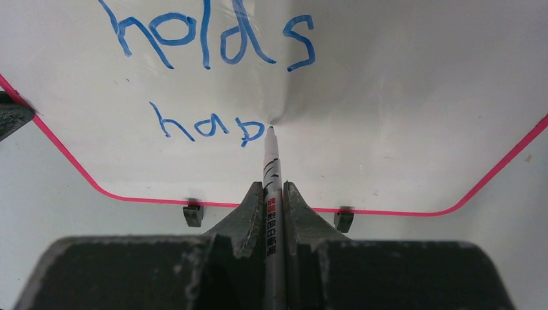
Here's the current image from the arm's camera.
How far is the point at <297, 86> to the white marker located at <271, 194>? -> 0.075 m.
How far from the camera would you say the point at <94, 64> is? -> 0.162 m.
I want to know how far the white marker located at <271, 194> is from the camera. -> 0.122 m.
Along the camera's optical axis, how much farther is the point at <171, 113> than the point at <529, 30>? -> 0.055 m.
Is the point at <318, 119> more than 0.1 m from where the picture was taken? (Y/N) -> Y.
